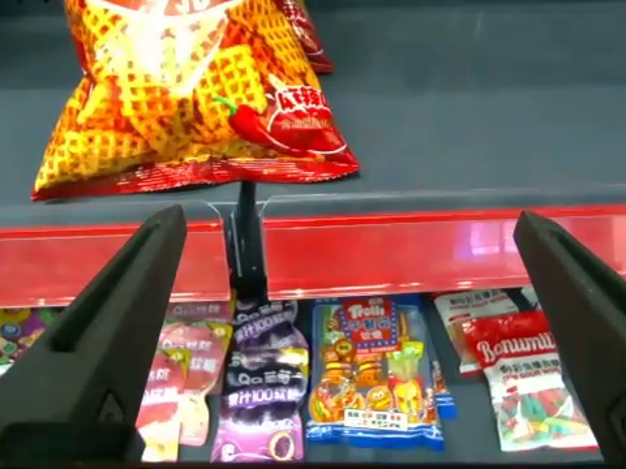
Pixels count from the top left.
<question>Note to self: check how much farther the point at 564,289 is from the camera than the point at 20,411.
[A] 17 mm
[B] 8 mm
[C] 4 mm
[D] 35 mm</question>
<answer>D</answer>
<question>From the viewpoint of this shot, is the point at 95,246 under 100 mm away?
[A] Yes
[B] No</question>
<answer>B</answer>
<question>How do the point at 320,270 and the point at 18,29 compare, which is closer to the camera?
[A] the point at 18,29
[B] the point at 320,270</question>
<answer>B</answer>
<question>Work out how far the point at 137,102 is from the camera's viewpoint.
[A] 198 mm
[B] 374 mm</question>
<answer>A</answer>
